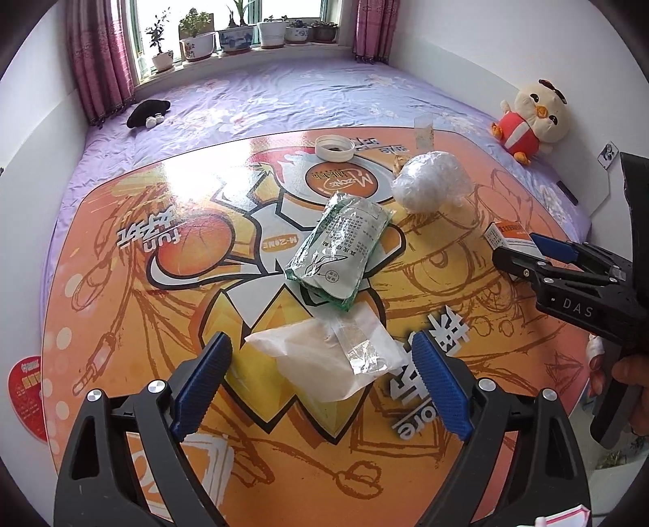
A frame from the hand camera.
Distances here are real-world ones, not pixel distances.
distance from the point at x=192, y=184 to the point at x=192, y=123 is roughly 34.3 inches
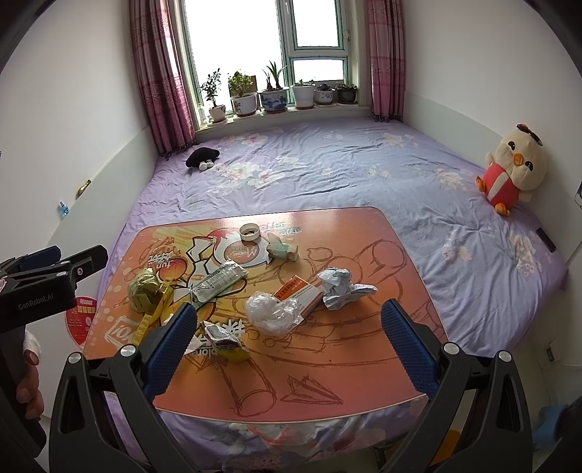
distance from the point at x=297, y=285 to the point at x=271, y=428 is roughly 12.7 inches
